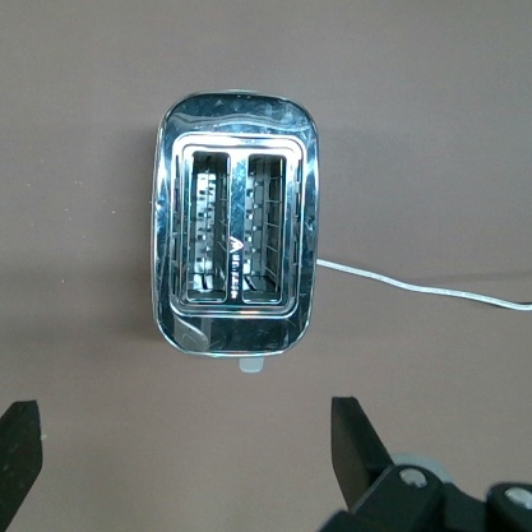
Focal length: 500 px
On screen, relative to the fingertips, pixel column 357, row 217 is higher.
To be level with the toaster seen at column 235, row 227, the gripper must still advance 0.296 metres.
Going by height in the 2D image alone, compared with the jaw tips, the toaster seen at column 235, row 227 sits higher.
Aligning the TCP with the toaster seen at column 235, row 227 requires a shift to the right.
